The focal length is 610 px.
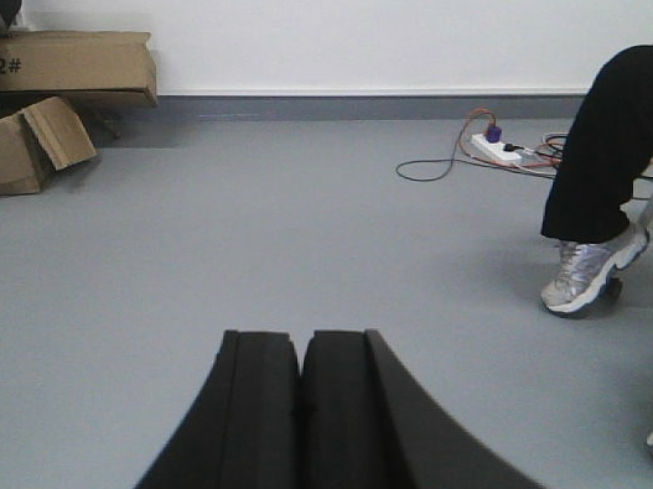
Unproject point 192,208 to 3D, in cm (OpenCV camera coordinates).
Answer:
(-41.6, -11.2, 189.0)

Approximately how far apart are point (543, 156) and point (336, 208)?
83.8cm

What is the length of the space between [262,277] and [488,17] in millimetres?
1390

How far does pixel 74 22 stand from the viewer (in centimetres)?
217.0

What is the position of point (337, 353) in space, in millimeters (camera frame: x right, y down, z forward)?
(2, 21, 122)

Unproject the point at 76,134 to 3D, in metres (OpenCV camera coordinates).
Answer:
(-0.836, -0.369, 2.011)

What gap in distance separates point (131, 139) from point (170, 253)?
783mm

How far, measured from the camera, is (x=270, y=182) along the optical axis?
2.050 metres

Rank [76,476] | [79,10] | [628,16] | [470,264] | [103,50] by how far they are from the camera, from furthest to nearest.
[628,16] → [79,10] → [103,50] → [470,264] → [76,476]

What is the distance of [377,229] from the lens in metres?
1.838

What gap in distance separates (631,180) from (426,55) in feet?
3.949

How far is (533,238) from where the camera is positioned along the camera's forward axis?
1.835m

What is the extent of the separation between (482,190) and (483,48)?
2.149 ft

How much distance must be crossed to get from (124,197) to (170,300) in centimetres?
55.5

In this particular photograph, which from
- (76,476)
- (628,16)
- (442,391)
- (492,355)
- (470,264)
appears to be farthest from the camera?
(628,16)

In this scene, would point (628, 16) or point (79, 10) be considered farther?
point (628, 16)

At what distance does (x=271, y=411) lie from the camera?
105 mm

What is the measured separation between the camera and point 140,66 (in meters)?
1.999

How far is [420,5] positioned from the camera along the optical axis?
223.9 centimetres

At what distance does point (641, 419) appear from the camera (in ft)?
4.265

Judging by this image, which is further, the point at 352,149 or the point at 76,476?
the point at 352,149

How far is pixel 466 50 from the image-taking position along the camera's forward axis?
2362 millimetres
